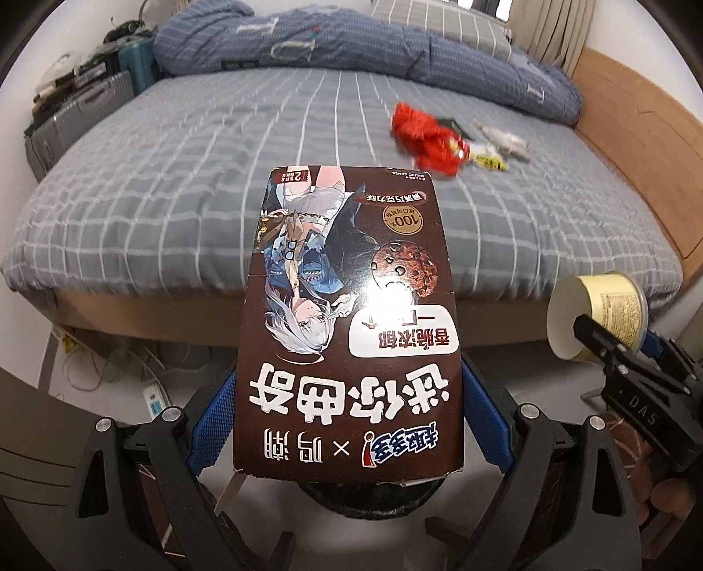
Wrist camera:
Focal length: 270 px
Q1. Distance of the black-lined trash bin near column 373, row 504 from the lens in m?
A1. 0.314 m

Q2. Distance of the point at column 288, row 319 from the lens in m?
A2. 0.102 m

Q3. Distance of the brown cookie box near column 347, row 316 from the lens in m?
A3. 0.103 m

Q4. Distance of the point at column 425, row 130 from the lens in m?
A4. 0.299 m

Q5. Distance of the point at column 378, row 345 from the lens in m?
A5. 0.099 m

